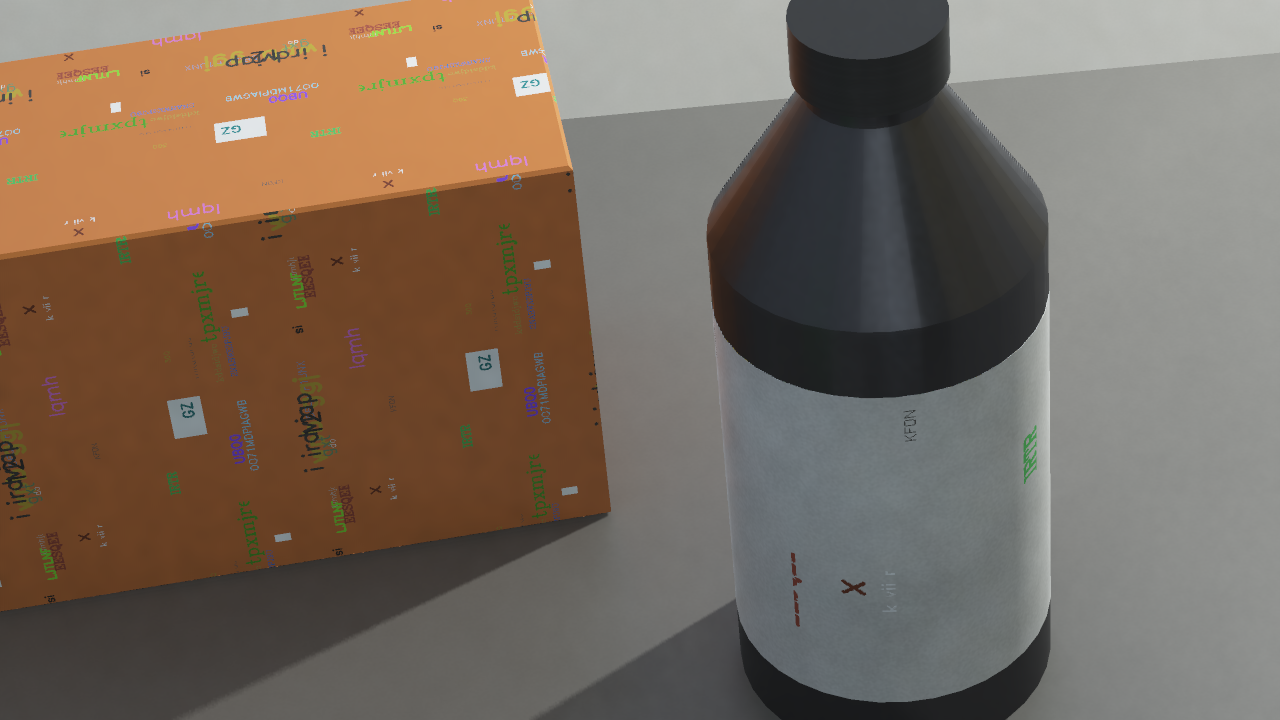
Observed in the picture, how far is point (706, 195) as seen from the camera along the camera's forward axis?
883mm

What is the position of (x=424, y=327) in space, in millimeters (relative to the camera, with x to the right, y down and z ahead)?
(-46, -7, 754)

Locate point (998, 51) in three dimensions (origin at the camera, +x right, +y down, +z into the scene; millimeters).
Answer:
(117, -101, 1163)

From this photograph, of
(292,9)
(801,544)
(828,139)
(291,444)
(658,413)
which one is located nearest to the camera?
(828,139)

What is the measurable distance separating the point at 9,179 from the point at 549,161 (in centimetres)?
11.4

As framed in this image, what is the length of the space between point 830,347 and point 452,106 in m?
0.13

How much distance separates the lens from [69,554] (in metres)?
0.78

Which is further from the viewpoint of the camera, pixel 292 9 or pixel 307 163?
pixel 292 9

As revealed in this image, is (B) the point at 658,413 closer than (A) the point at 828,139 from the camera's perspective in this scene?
No

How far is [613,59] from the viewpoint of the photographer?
1157 millimetres

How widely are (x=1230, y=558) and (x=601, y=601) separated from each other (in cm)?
13.6

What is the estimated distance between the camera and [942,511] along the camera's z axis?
2.270 feet

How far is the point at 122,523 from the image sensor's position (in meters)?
0.78

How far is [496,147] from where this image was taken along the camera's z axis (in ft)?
2.43

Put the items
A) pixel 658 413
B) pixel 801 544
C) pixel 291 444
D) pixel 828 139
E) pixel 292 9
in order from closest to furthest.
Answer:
pixel 828 139
pixel 801 544
pixel 291 444
pixel 658 413
pixel 292 9

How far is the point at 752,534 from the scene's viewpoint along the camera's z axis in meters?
0.71

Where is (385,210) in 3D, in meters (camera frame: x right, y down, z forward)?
(-0.052, -0.031, 0.733)

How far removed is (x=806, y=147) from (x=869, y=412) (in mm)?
52

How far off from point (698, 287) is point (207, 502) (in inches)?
5.63

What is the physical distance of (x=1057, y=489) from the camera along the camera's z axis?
791 mm

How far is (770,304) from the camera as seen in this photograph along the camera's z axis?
0.67m

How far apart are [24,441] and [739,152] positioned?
220 millimetres

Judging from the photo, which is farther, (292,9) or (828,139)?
(292,9)
